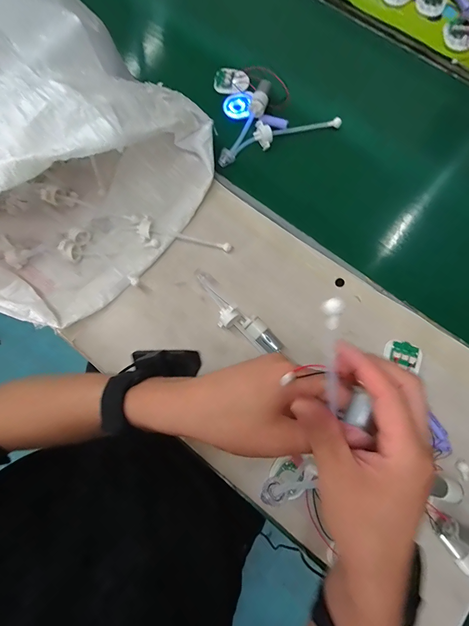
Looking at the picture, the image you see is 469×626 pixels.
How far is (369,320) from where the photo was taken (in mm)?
468

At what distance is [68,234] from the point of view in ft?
1.62

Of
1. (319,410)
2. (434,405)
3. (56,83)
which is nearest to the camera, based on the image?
(319,410)

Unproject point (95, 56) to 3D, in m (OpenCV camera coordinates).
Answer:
(-0.165, -0.303, 0.385)

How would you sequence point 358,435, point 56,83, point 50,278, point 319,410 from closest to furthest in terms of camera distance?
point 319,410 → point 358,435 → point 56,83 → point 50,278

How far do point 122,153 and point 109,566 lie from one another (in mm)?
544

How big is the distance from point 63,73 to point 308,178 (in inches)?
15.53

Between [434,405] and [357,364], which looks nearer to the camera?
[357,364]

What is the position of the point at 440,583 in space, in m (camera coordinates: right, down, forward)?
(0.261, 0.343, 0.413)

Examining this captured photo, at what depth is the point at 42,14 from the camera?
0.39 metres

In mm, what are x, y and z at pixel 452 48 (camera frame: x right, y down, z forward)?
(380, -462, 567)

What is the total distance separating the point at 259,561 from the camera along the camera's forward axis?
60.7 cm

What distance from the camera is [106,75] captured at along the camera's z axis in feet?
1.27

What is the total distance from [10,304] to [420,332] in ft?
1.84

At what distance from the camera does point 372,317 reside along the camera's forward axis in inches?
18.43

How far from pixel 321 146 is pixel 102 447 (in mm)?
590

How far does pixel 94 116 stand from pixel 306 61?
0.55 meters

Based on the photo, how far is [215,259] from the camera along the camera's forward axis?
0.48 metres

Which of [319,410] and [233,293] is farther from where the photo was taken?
[233,293]

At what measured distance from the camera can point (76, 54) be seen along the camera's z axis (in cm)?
37.2

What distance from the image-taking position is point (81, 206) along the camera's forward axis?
1.717 feet

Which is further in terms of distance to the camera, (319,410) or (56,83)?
(56,83)

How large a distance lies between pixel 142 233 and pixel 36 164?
0.17m
